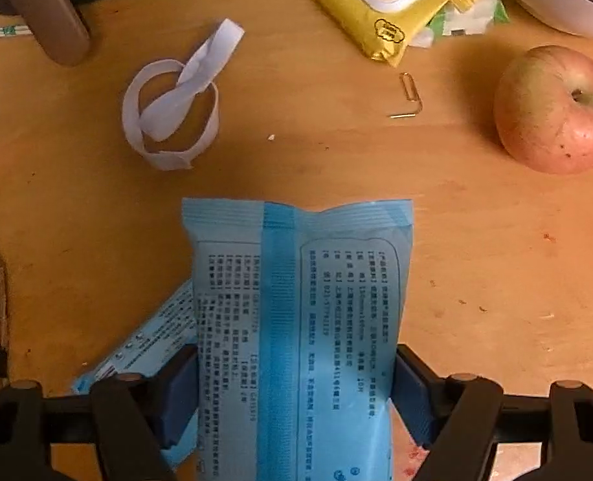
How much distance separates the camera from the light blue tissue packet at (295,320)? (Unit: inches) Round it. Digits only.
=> 5
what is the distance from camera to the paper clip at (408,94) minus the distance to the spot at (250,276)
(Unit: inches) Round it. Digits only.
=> 6
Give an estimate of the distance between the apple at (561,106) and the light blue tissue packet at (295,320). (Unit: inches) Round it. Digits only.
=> 7
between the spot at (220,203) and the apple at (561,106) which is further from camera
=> apple at (561,106)
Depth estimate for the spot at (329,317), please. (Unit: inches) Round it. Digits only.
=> 5
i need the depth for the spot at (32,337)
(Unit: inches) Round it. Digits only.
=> 10
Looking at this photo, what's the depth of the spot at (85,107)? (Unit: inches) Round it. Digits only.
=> 12
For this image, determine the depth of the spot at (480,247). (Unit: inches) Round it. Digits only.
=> 10
